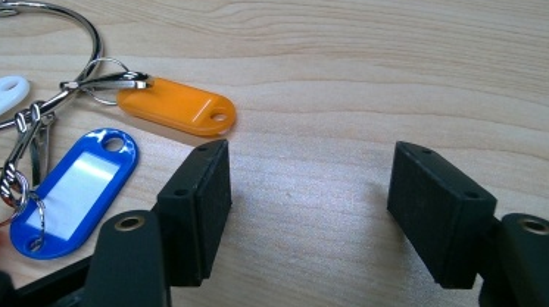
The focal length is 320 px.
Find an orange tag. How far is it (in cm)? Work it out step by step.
Position in the image: (180, 106)
Endpoints: (121, 90), (233, 122)
Size in pixels = √((233 - 121)² + (122 - 90)²) = 116 px
Real size ≈ 4.6 cm
Distance = focal length × real size / size in pixels = 320 × 4.6 / 116 = 12.7 cm
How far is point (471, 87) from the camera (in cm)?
13.7
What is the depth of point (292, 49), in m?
0.146
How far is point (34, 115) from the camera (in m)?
0.116
